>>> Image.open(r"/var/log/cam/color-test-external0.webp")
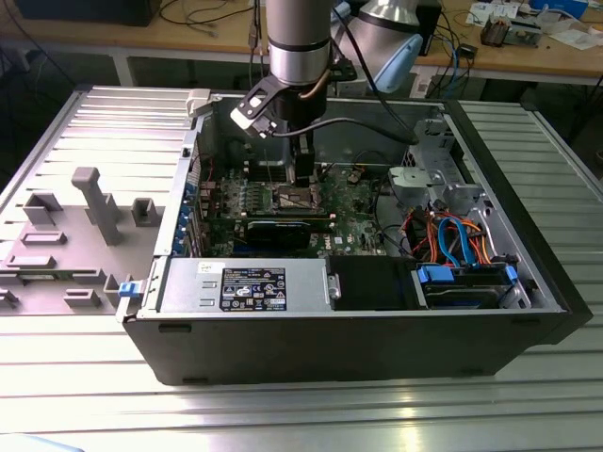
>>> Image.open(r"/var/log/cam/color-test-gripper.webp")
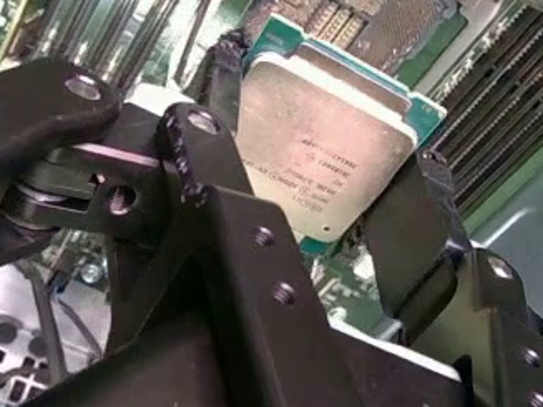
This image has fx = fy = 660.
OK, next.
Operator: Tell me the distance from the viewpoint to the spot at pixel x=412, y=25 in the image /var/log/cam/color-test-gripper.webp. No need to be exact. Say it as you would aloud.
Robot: nineteen centimetres
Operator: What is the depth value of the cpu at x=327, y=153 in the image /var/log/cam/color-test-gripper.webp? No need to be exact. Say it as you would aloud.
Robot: fifteen centimetres
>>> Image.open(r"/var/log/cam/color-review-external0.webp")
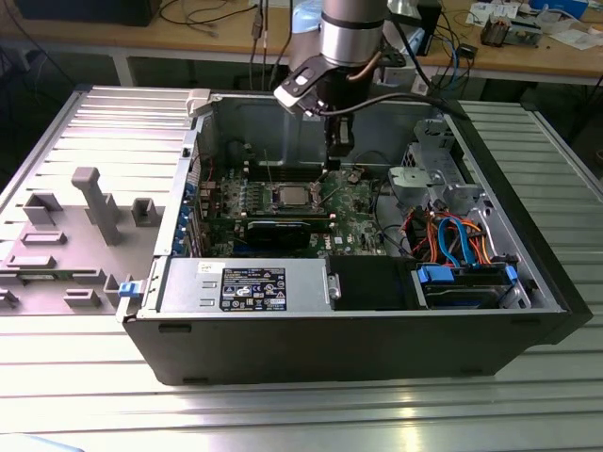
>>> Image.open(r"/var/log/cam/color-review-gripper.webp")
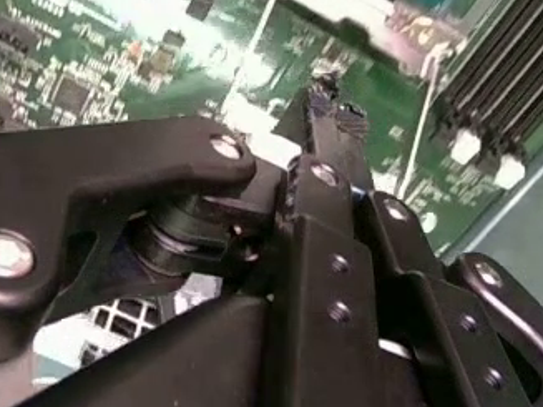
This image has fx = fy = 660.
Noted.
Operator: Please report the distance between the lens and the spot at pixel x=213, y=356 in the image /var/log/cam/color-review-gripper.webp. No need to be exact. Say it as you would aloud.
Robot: eight centimetres
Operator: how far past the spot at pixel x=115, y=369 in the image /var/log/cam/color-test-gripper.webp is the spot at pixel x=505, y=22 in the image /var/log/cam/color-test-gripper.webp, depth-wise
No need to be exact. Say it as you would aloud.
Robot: thirteen centimetres
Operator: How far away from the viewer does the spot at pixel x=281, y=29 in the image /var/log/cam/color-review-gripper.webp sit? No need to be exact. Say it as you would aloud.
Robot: twenty-three centimetres
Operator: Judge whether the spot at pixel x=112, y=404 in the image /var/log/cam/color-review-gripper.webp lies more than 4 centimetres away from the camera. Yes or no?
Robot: yes
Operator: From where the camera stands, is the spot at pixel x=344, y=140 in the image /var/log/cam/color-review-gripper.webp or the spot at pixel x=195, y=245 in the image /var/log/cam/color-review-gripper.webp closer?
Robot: the spot at pixel x=195, y=245 in the image /var/log/cam/color-review-gripper.webp
